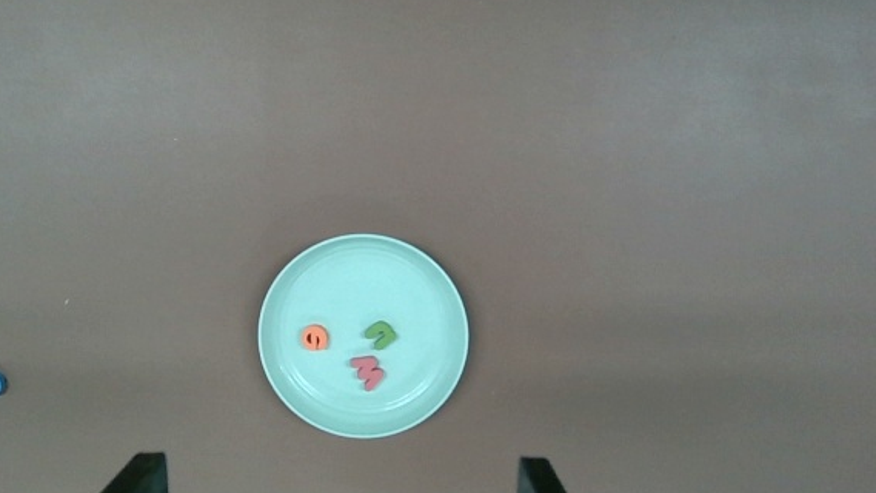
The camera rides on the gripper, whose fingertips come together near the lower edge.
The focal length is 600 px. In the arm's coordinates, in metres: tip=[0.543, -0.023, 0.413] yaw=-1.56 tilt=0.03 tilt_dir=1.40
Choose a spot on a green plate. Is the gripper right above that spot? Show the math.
Green plate: pixel (405, 279)
Going straight down, the gripper lands at: (382, 268)
Offset right in the image ≈ 0.022 m
Offset up in the image ≈ -0.011 m
Image right, in the arm's axes = (cos(yaw), sin(yaw)) = (cos(-1.56), sin(-1.56)) = (0.011, -1.000)
Image up, in the arm's axes = (-sin(yaw), cos(yaw)) = (1.000, 0.011)
Move = offset right × image right + offset up × image up = 0.022 × (0.011, -1.000) + (-0.011) × (1.000, 0.011) = (-0.011, -0.022) m
Target = tip + move = (0.543, -0.023) + (-0.011, -0.022) = (0.532, -0.045) m
Length of the move = √((-0.011)² + (-0.022)²) = 0.025 m
Lined up (within 0.02 m)? 0.025 ≥ 0.02, so no
